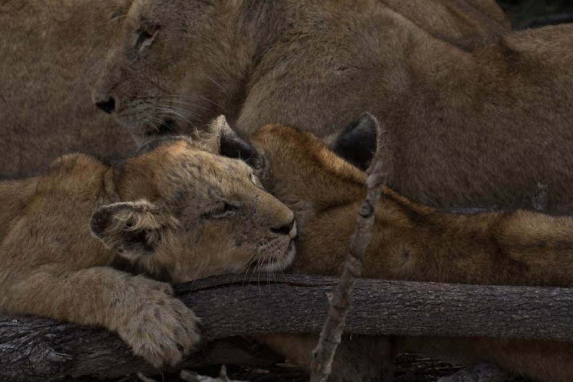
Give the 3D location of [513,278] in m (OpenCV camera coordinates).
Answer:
(0.83, 0.32, 10.60)

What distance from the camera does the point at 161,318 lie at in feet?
34.4

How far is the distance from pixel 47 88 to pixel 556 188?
3.47m

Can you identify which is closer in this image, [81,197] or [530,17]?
[81,197]

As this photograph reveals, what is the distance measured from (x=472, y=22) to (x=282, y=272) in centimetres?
558

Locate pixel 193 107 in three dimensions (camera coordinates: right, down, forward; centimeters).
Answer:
(-42, -38, 1319)

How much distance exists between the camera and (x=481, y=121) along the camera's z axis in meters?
12.6

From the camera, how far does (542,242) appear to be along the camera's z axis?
10538 mm

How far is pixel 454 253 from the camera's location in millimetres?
10738

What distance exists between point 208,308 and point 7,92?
4654 mm

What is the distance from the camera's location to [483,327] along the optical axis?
10.1 metres

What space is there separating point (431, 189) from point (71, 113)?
2.88 metres

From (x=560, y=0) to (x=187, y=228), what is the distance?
10907 millimetres

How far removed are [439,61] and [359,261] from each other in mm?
6142

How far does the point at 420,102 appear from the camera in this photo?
1278cm

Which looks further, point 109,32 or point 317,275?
point 109,32

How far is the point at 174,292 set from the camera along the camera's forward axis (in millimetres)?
10847

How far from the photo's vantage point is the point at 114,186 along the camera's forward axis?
11.4m

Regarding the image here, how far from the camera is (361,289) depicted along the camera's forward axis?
10329 mm

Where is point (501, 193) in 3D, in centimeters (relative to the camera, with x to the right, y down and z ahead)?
(94, 1, 1262)

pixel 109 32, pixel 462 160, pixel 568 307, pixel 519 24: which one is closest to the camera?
pixel 568 307

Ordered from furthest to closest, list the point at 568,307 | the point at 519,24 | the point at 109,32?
the point at 519,24
the point at 109,32
the point at 568,307
